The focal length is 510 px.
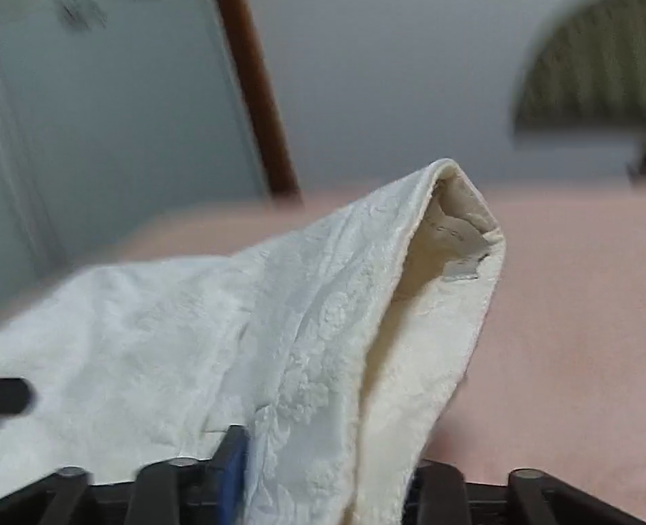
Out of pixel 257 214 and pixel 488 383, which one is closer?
pixel 488 383

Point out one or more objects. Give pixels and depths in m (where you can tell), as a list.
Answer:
- pink bed [645,340]: 0.274 m
- pants [338,354]

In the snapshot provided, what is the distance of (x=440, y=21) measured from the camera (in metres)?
1.198

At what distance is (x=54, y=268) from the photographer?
1002 millimetres

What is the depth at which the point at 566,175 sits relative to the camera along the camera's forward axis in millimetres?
1193

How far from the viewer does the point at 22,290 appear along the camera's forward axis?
93.2cm

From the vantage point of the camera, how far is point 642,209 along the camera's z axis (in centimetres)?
44.6

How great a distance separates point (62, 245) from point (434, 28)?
1055 mm

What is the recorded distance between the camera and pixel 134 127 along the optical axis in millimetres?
1195

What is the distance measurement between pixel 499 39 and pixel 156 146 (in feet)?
3.014

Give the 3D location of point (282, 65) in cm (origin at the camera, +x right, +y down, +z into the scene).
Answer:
(-11.8, -60.8, 148.0)

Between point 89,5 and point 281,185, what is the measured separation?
84.4 cm

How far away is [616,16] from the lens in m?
0.943

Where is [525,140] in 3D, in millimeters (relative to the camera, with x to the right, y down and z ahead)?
(521, -325, 1215)

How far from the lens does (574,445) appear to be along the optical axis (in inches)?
8.62

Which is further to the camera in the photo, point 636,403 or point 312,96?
point 312,96

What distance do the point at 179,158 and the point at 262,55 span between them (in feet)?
1.474

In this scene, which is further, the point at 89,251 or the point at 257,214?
the point at 89,251
